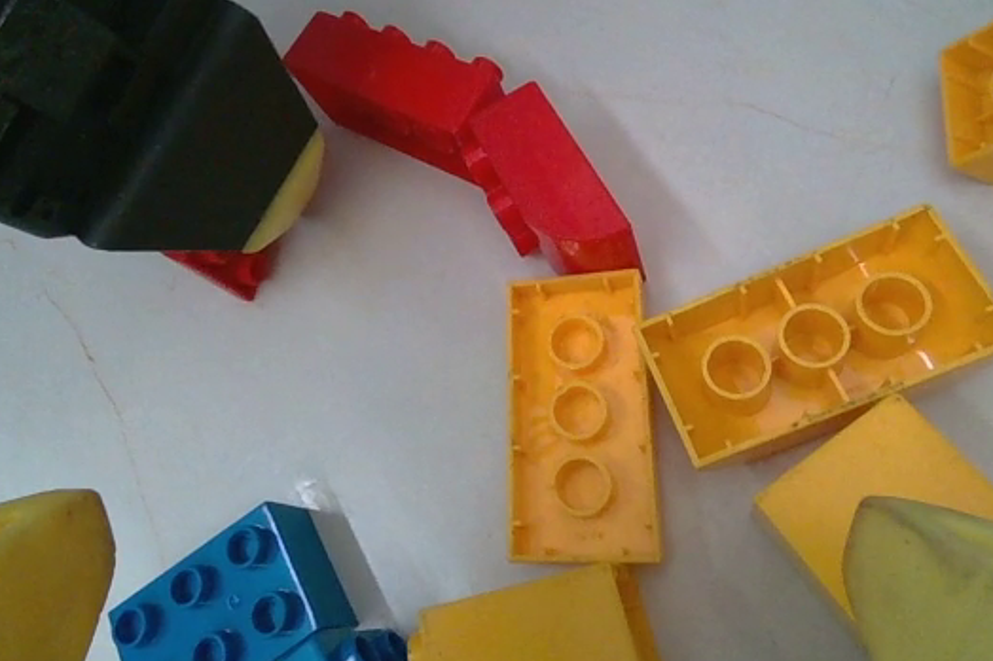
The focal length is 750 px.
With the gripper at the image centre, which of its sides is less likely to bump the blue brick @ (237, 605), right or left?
right
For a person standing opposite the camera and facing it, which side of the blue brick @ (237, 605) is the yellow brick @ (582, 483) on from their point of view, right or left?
left
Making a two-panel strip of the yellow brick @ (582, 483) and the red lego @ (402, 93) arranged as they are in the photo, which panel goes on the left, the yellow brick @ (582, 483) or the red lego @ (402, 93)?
the red lego
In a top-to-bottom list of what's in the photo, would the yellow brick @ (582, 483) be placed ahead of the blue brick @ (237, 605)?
yes
